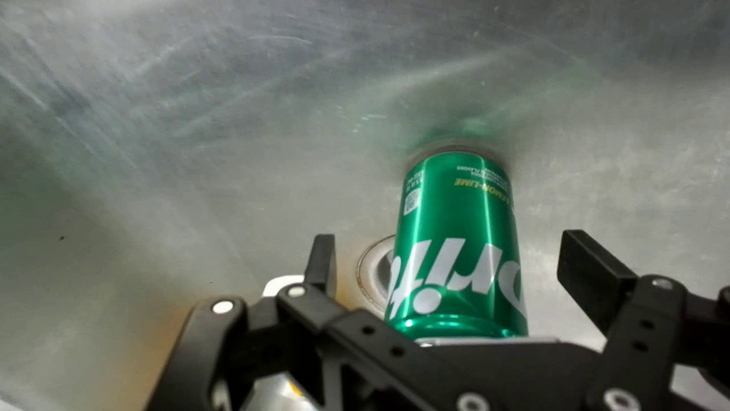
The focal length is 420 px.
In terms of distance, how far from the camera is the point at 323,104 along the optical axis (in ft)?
0.625

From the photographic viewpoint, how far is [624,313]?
3.79 inches

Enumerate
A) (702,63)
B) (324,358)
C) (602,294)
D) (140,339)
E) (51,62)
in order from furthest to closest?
(140,339) → (51,62) → (702,63) → (602,294) → (324,358)

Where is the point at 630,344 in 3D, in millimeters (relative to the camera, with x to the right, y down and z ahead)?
(54, 29, 86)

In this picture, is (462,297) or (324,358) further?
(462,297)

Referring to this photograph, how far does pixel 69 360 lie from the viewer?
0.214 m

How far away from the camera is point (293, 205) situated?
0.789ft

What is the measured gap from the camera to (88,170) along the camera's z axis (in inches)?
8.84

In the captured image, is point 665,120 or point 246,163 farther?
point 246,163

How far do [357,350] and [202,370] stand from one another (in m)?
0.032

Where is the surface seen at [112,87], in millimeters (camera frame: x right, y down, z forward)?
(-122, -57, 200)

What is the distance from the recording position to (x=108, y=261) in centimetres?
23.6

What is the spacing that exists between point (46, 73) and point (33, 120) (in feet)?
0.080

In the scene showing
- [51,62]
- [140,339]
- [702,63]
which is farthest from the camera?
[140,339]

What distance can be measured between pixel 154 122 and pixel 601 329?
0.215m

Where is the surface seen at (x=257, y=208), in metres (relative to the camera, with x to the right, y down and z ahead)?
(-0.065, 0.001, 0.246)

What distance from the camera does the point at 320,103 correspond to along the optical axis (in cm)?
19.0

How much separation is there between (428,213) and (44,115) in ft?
0.630

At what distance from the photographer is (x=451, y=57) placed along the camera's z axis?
0.166 meters

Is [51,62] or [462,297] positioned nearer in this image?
[462,297]

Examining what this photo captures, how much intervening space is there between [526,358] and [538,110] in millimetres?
118

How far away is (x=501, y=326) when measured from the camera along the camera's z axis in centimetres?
12.9

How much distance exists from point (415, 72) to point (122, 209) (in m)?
0.185
